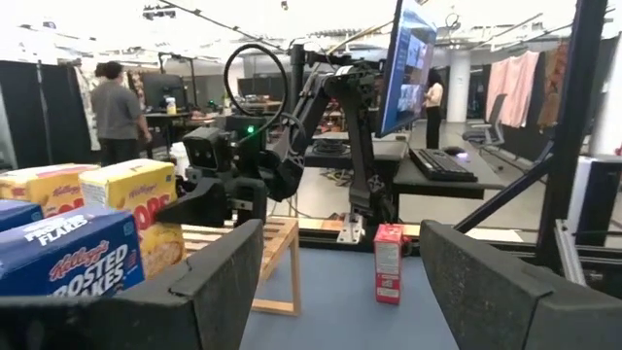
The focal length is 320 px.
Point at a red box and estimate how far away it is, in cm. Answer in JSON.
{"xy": [387, 241], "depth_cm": 52.0}
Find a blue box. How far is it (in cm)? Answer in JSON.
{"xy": [20, 213], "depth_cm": 20.4}
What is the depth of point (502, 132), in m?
5.24
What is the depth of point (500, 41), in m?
4.74
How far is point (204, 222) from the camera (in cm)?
35.7
